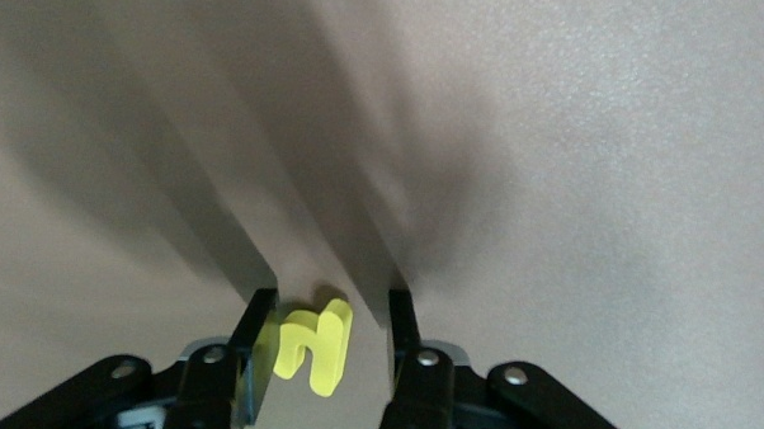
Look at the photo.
[INFO] lateral and vertical TCP move to the small yellow foam letter: Left: 0.8 centimetres, up: 0.5 centimetres
